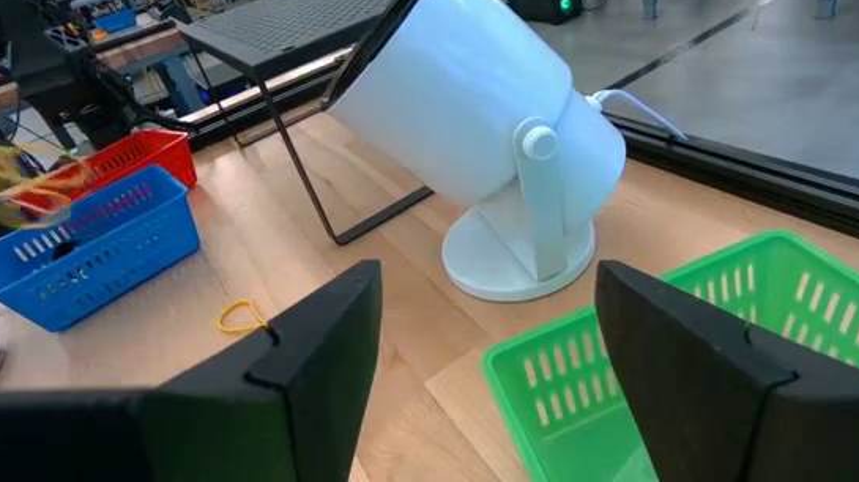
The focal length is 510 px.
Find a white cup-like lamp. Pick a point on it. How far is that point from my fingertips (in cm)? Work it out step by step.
Where the fingertips would meet: pixel (498, 284), depth ≈ 10.9 cm
White cup-like lamp: pixel (451, 90), depth ≈ 23.5 cm
Forward = object depth − fingertip depth = 23.5 − 10.9 = 12.6 cm
Right of the fingertips ≈ -0.9 cm
Down from the fingertips ≈ -6.7 cm
Total distance = √(forward² + right² + down²) = √(12.6² + (-0.9)² + (-6.7)²) = 14.3 cm
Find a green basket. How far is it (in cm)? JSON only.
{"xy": [773, 279], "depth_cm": 23.5}
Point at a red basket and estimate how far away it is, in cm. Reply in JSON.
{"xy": [136, 145], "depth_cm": 60.8}
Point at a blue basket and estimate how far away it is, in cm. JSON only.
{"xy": [128, 230], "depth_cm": 40.5}
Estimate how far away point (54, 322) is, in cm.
39.2
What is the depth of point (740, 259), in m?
0.231
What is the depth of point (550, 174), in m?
0.255
